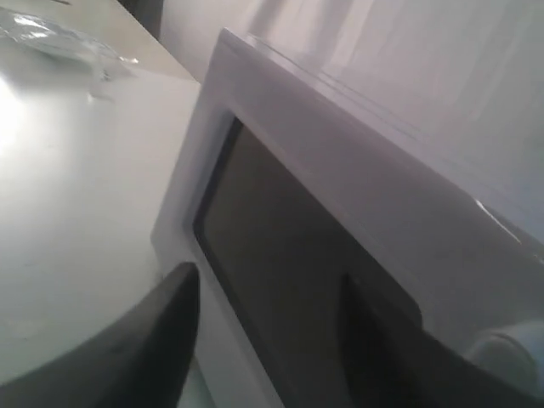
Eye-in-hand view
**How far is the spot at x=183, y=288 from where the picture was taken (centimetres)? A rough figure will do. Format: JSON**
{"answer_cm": 10}

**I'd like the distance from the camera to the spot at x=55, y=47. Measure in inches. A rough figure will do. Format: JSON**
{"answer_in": 30}

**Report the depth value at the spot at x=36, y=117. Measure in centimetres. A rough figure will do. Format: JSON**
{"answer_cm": 65}

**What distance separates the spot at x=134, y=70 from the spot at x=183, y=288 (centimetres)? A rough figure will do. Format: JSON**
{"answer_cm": 97}

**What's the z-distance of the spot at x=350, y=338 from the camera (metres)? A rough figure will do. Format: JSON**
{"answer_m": 0.10}

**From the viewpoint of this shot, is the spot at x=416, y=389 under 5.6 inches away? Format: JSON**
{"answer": true}

